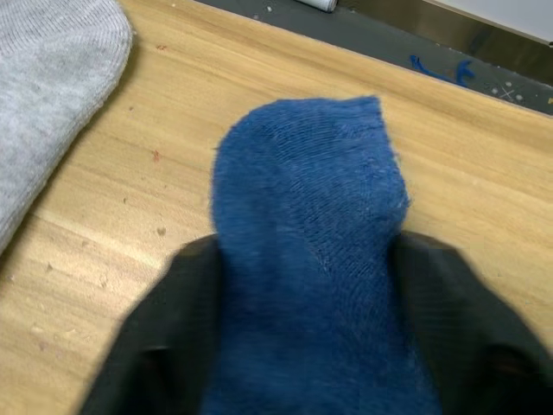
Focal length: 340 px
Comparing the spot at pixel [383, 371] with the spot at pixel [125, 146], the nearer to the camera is the spot at pixel [383, 371].
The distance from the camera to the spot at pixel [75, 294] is 4.3in.
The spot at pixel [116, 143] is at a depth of 5.1in.
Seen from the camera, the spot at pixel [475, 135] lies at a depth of 5.3in.
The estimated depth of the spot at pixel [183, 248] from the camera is 3.5in.
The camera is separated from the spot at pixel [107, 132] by 5.1in.
